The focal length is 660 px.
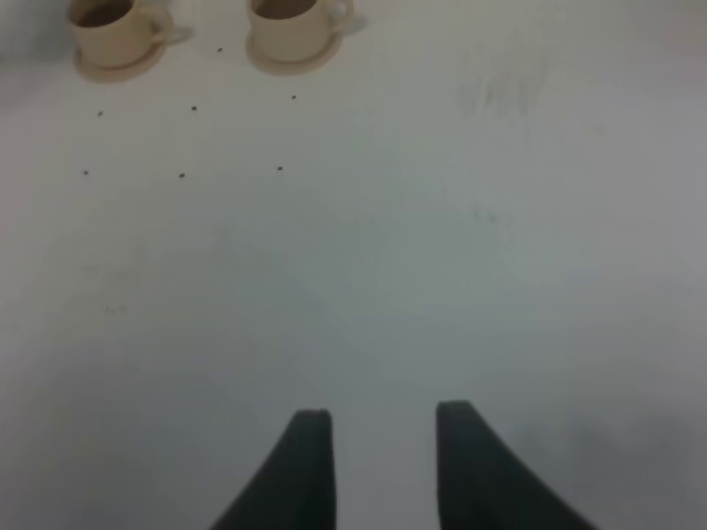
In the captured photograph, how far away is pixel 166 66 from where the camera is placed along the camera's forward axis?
532mm

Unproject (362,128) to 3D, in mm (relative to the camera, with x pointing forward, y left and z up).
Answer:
(475, -8, 100)

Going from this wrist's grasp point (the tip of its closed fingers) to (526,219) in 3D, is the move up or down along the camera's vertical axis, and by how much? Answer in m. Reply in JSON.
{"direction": "up", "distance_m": 0.062}

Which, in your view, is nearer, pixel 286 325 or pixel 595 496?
pixel 595 496

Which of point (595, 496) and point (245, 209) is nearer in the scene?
point (595, 496)

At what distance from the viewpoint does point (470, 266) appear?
0.402m

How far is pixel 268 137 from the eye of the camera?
0.477 metres

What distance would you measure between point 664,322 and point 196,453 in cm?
26.5

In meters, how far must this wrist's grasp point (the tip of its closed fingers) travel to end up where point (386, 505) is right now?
0.231

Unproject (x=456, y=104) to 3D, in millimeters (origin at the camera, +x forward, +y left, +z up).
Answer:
(479, -76, 118)

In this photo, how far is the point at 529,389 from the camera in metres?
0.356

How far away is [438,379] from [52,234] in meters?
0.273

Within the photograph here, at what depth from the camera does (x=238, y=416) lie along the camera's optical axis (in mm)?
362

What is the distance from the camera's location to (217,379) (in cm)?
37.5

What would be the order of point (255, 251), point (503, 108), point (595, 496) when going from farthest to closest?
point (503, 108)
point (255, 251)
point (595, 496)

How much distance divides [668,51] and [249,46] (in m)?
0.315

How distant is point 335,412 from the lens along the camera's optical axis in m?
0.361

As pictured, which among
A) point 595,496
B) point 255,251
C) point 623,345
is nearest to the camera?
point 595,496

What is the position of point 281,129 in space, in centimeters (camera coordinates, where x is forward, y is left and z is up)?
(48.1, 5.0, 10.1)

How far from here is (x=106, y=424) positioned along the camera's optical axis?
30.9cm

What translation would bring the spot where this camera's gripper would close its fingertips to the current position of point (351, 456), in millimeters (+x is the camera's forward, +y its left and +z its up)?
(228, 4, -67)

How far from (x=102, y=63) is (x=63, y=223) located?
5.97 inches

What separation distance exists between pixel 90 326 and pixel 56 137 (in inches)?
6.88

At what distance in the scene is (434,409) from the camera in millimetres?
356

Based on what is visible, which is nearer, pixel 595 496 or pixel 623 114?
pixel 595 496

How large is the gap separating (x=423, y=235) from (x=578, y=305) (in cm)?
10.0

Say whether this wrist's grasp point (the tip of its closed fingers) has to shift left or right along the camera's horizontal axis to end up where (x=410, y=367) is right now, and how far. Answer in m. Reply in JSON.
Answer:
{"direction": "right", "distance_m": 0.028}
